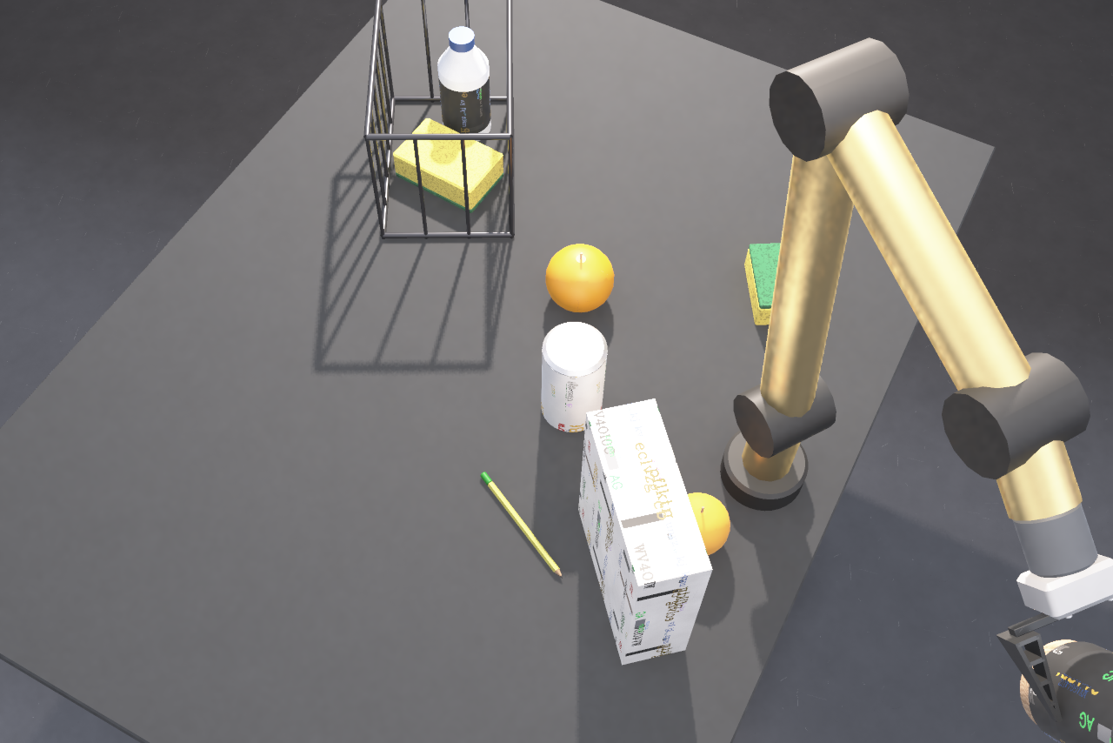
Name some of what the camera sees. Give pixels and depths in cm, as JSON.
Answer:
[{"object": "bottle", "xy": [464, 84], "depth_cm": 140.7}, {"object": "can", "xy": [572, 375], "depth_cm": 117.1}]

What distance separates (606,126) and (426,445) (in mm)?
509

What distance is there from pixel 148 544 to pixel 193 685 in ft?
0.524

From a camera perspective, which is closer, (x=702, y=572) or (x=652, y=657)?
(x=702, y=572)

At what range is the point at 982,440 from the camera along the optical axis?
2.696ft

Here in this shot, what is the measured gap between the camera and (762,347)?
4.382 ft

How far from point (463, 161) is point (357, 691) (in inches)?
22.43

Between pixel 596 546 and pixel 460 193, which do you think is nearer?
pixel 596 546

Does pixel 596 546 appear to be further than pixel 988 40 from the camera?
No

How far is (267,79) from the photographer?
2416 mm

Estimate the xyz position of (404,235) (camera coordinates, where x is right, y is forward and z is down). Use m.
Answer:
(-0.181, 1.402, -0.162)

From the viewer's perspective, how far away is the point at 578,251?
1315 millimetres

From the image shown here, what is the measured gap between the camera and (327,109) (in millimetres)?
1519

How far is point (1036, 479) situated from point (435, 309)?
0.731 meters

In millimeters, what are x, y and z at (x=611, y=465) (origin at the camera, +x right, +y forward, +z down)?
(48, 1024, 82)

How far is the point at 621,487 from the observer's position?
1013 millimetres

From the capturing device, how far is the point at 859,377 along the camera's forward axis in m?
1.317

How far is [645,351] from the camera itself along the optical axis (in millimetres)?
1330
